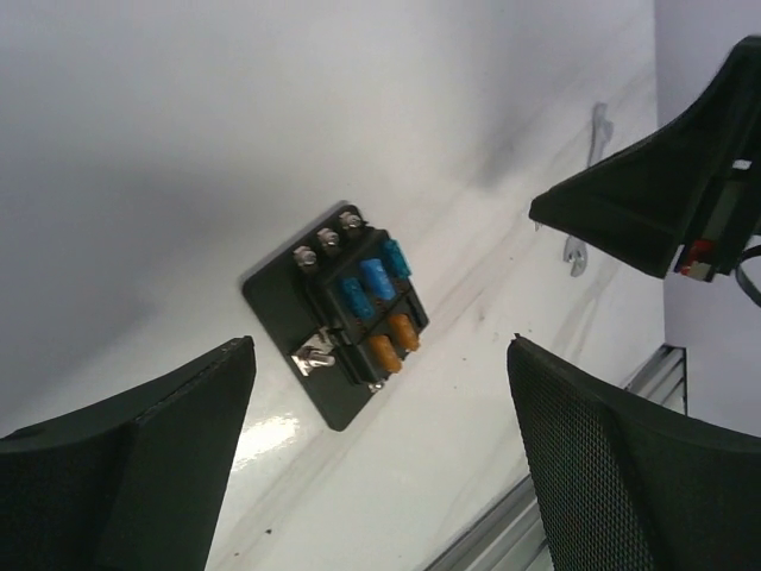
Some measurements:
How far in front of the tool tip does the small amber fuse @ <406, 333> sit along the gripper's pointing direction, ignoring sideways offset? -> 1.3 inches
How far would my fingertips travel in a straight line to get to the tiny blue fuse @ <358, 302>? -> 1.3 inches
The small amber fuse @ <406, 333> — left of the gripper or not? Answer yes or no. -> no
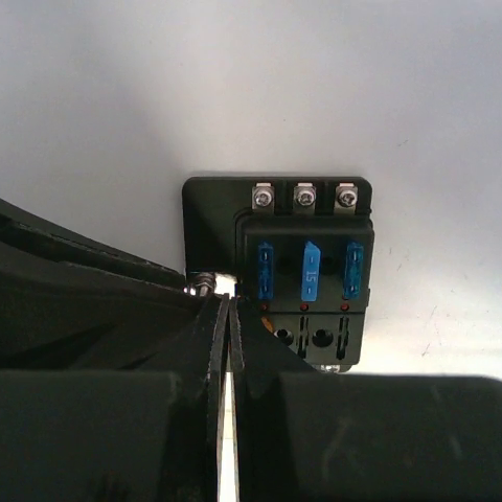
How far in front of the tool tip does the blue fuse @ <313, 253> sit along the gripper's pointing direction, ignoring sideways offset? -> 0.4 inches
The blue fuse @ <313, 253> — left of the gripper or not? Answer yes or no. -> no
